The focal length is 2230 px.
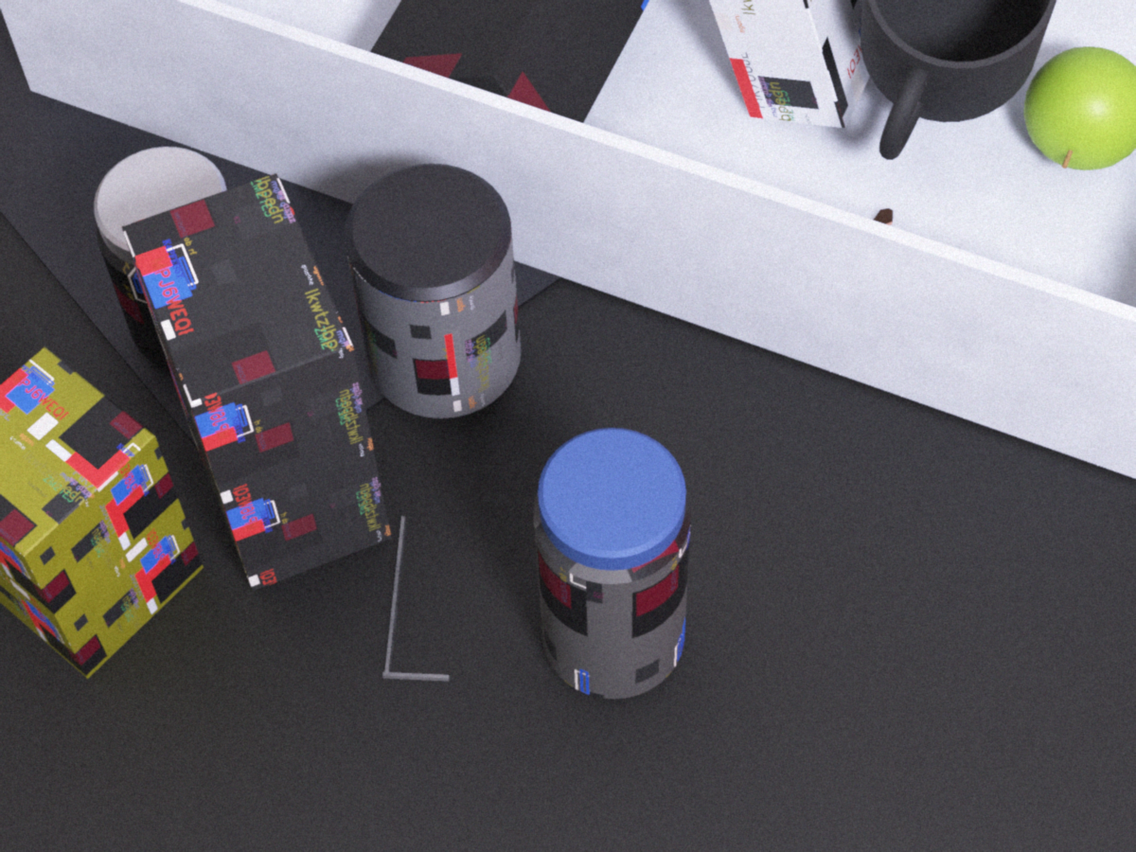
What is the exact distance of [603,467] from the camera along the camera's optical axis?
2.917 ft

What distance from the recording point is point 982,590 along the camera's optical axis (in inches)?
39.93

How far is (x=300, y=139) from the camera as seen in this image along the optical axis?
1.096 m

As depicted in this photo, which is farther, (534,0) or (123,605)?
(534,0)

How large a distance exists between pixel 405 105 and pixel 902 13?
0.259m

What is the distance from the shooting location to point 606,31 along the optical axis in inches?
43.28

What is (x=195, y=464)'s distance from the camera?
1.056 meters

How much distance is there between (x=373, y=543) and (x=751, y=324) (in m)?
0.208

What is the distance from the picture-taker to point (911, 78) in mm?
1022

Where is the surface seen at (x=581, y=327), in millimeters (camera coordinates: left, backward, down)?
(-7, -1090, -48)

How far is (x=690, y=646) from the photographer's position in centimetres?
100.4

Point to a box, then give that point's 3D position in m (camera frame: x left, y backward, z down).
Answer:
(84, 515), at (0.198, -0.915, 0.037)

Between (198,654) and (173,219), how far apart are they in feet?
0.683

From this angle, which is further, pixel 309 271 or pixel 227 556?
pixel 227 556

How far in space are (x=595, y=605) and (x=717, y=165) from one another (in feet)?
1.020

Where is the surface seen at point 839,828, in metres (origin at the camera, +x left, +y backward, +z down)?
(-0.116, -0.959, 0.173)

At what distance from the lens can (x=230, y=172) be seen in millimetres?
1138

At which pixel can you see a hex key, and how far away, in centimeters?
[393, 617], 101.1 centimeters

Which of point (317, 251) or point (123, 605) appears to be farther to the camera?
point (317, 251)
